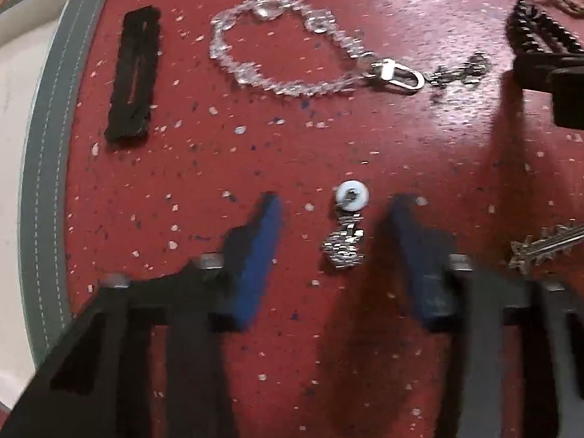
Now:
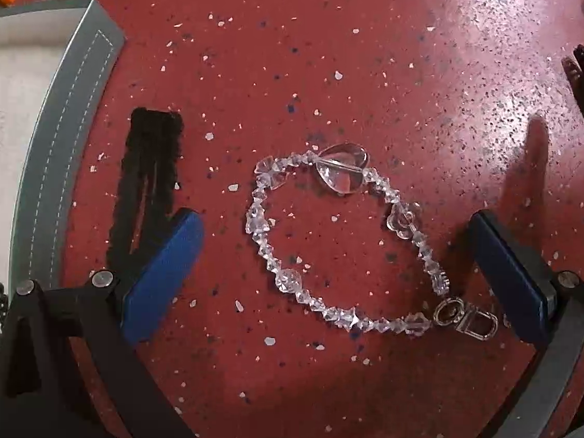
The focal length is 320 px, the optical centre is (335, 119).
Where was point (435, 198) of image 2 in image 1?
[338, 7]
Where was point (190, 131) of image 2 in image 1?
[165, 19]
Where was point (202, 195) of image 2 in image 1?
[178, 50]
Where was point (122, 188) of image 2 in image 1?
[119, 68]
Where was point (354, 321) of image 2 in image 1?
[300, 89]
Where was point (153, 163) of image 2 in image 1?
[142, 40]
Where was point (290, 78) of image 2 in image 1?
out of view
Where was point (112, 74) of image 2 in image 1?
[102, 16]
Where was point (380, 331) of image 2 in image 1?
[322, 93]
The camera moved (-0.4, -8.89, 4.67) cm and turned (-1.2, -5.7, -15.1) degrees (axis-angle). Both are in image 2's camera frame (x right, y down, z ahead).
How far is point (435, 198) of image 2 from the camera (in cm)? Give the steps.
In image 1: (338, 7)
Lens distortion: small
Corrected for the turn = (338, 7) rotated by (1.2, 5.7, 15.1) degrees = (400, 7)
Parallax in y = 7 - 198 = -191 px
Pixels from centre = 7 - 119 = -112 px
Depth = (focal length * move down - pixels from centre * move ahead) / parallax = (320 * (-8.89) - (-112) * 4.67) / (-191) = (-2844.8 - (-523.04)) / (-191) = -2321.76 / (-191) = 12.2 cm
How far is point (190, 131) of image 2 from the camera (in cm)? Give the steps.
In image 1: (165, 19)
Lens distortion: too large to triangulate
Depth: about 12.5 cm
